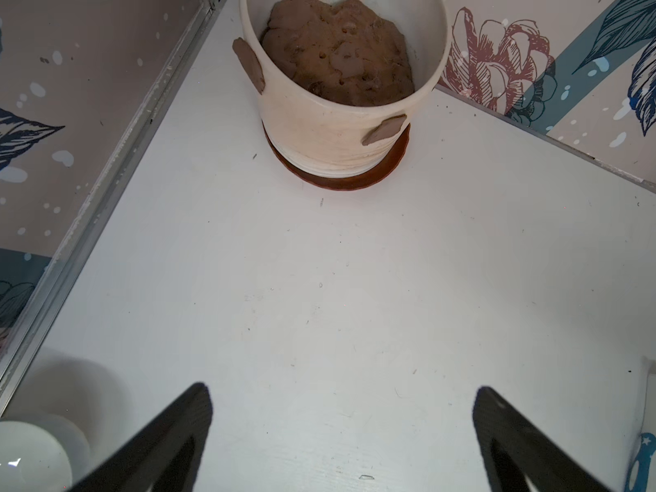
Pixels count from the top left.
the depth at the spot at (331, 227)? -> 39.2 cm.
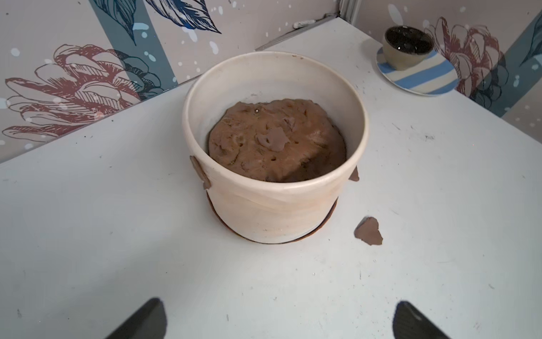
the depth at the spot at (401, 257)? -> 35.2 cm.
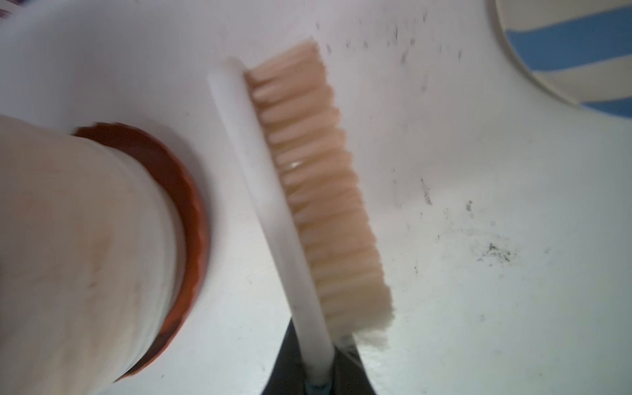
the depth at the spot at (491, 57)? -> 18.2 cm.
